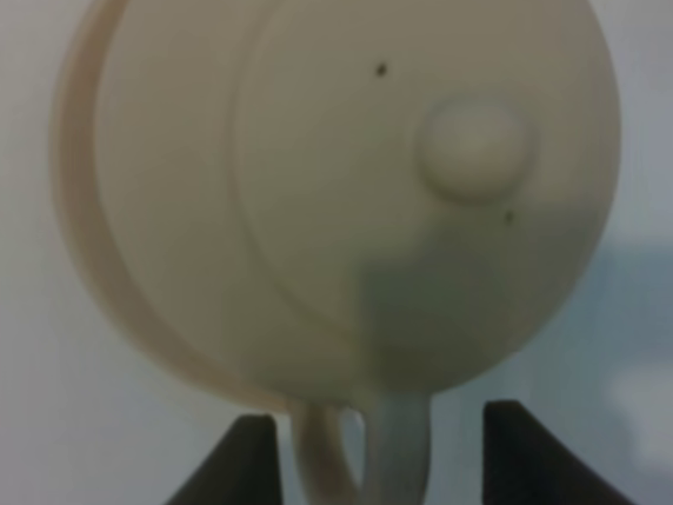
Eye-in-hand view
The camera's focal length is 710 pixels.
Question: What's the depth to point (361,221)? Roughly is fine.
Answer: 4 in

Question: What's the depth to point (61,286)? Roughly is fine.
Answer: 6 in

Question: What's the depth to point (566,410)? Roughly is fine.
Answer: 8 in

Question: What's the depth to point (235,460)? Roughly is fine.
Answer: 4 in

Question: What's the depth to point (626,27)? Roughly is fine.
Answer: 7 in

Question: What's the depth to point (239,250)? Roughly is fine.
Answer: 4 in

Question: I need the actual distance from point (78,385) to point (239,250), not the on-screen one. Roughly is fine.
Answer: 3 in

